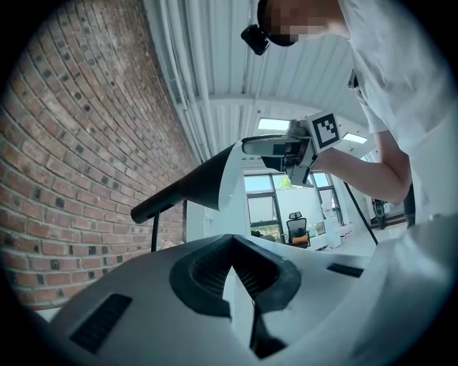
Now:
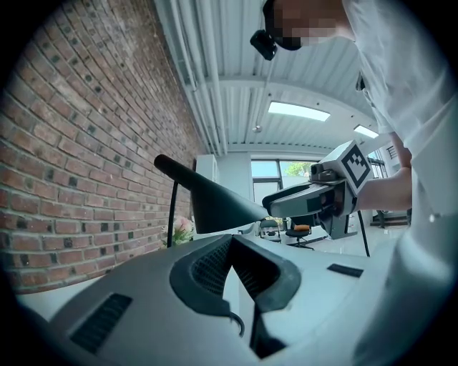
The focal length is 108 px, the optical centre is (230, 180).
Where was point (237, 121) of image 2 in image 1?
[228, 139]
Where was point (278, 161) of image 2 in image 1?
[270, 175]
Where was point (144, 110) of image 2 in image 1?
[134, 130]
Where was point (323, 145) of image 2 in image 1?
hidden
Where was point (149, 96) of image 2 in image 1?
[139, 115]
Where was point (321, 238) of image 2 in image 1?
[321, 248]
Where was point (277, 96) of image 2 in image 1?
[266, 112]
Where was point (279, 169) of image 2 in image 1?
[272, 183]
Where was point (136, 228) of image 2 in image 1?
[125, 252]
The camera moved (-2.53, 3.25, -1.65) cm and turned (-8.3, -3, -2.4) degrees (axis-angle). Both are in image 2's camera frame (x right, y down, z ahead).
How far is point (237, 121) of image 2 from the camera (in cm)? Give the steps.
In image 1: (228, 139)
Lens distortion: small
Without the rotation = (228, 139) rotated by (8.3, 3, 2.4) degrees = (236, 120)
Shift in x = 236 - 237 = -1 px, too small to triangulate
Depth by eye ~ 226.3 cm
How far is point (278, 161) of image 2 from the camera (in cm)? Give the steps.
In image 1: (270, 175)
Lens distortion: small
Without the rotation = (270, 175) rotated by (8.3, 3, 2.4) degrees = (278, 161)
Shift in x = 278 - 278 = 0 px, too small to triangulate
Depth by eye ~ 331.6 cm
